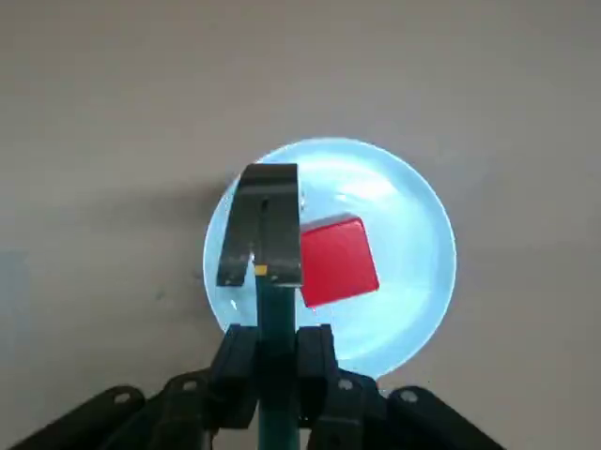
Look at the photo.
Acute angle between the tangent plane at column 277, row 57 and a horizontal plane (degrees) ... 0°
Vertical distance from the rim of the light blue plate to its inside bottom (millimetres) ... 14 millimeters
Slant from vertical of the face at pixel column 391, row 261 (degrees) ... 86°
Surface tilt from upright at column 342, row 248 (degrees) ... 87°
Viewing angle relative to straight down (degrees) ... 5°
